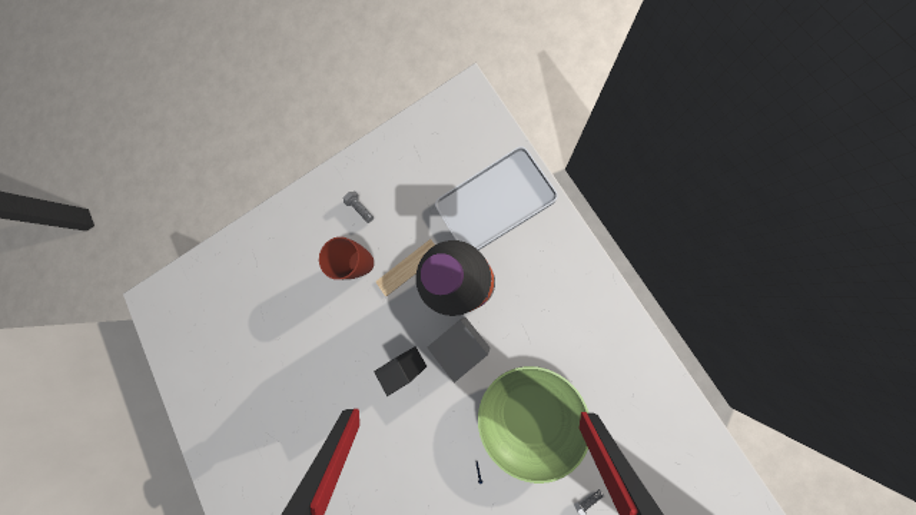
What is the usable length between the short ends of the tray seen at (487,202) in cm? 12.8
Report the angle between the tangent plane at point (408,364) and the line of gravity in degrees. 1
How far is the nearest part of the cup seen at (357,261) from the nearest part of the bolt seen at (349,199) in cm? 3.3
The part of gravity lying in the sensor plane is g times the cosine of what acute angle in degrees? 79
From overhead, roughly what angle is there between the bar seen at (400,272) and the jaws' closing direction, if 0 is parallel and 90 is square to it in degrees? 38
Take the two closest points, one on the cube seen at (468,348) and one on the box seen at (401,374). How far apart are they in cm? 2.5
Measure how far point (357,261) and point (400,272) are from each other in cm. 5.8
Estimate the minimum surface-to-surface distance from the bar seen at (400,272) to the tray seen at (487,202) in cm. 2.5
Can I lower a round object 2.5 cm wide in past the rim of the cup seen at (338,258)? yes
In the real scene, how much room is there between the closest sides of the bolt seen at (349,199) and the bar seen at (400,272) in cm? 6.7
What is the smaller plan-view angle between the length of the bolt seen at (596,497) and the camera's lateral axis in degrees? 39
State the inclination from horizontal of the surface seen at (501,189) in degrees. 0
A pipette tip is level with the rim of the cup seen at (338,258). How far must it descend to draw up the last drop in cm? 5.5
